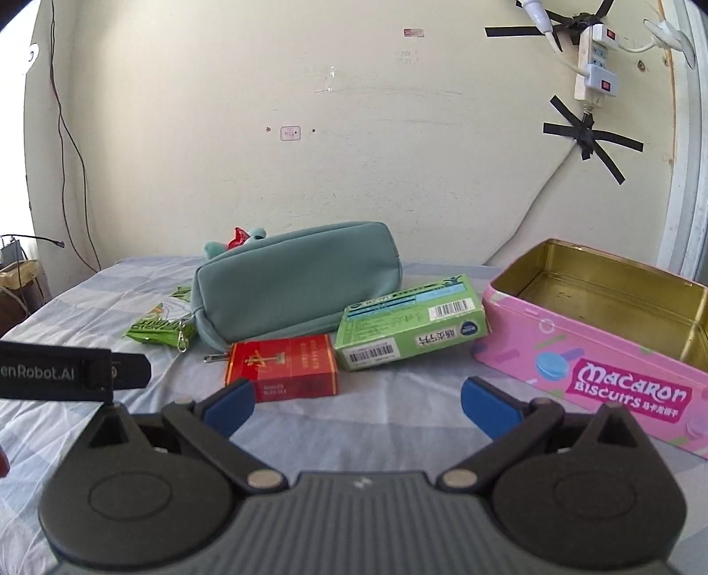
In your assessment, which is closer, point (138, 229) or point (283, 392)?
point (283, 392)

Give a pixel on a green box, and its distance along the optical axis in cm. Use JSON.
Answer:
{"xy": [412, 327], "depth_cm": 25.6}

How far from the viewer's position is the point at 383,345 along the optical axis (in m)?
0.27

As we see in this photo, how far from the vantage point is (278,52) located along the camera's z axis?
1.343 feet

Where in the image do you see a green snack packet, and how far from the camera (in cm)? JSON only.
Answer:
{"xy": [157, 327], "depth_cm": 29.4}

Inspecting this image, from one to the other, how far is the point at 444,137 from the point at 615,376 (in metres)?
0.42

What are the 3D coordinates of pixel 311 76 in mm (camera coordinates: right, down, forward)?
(-75, -368, 428)

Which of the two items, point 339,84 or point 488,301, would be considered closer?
point 488,301

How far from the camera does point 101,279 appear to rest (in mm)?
483

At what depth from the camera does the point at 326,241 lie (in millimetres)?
330

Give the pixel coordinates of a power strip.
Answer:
(593,58)

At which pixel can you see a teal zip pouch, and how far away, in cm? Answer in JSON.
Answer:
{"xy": [297, 283], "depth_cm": 32.2}

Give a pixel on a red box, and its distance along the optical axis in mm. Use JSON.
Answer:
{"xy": [283, 361], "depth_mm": 258}

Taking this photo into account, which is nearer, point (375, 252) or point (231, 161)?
point (375, 252)

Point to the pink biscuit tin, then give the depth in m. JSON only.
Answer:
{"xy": [620, 354], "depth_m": 0.187}

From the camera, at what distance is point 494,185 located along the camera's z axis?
48.3 cm

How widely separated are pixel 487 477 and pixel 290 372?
206mm

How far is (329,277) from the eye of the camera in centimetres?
33.7

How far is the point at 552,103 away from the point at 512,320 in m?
0.42

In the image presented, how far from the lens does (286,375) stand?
0.24 metres

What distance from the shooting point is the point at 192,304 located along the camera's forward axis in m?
0.28

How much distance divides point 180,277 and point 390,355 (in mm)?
397

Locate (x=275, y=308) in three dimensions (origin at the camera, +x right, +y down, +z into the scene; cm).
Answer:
(-8.0, 0.1, 31.4)
